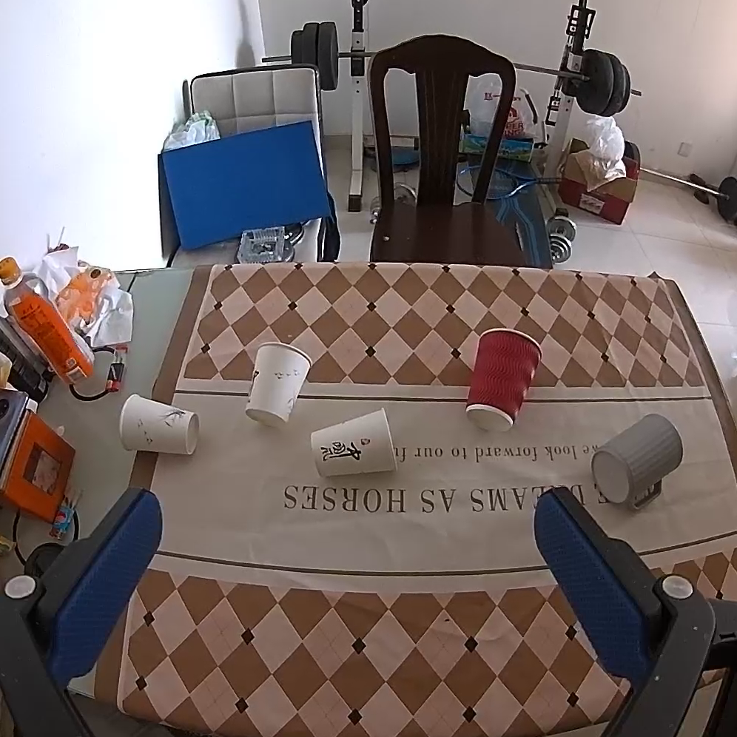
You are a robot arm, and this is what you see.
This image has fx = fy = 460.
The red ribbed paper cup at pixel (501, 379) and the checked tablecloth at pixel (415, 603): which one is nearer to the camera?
the checked tablecloth
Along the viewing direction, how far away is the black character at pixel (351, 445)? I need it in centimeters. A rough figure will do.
50 cm
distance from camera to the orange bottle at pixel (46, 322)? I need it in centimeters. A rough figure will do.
52 cm
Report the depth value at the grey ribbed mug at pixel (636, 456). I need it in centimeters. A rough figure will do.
44 cm
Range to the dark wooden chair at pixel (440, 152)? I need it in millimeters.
1243 mm
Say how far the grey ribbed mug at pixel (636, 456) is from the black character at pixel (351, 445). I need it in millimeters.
337 mm
